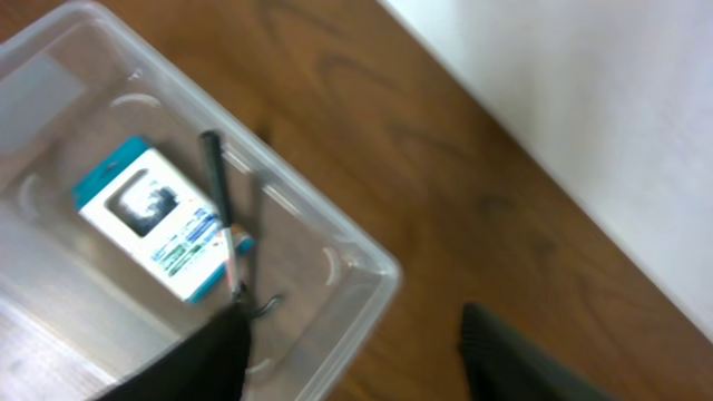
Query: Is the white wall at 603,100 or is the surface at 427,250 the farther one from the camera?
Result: the surface at 427,250
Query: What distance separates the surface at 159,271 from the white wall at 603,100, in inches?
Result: 16.5 inches
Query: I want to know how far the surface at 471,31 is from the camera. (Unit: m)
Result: 0.361 metres
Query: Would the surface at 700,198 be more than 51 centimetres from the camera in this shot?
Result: no
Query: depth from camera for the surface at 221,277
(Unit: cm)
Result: 34.9 centimetres
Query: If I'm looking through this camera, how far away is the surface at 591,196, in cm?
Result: 43.3 centimetres
